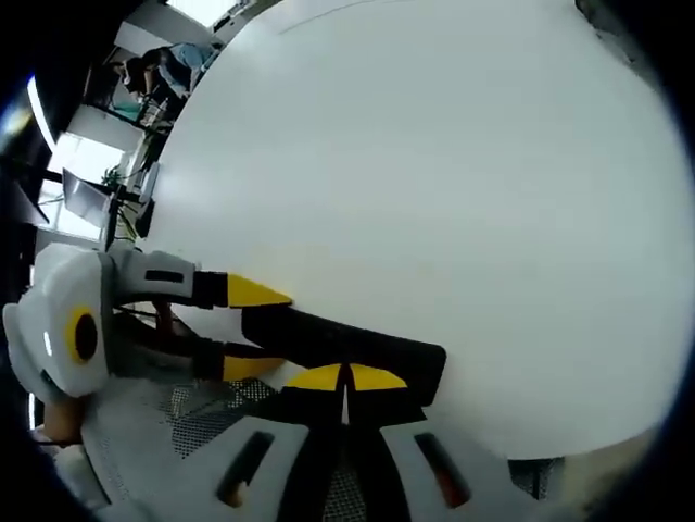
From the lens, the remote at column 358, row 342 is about 5.1 inches away.
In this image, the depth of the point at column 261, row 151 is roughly 8.4 inches.
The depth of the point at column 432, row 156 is 5.2 inches.
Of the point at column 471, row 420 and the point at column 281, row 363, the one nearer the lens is the point at column 471, row 420.
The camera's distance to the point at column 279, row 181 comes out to 7.6 inches.
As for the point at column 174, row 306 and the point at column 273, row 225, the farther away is the point at column 174, row 306.
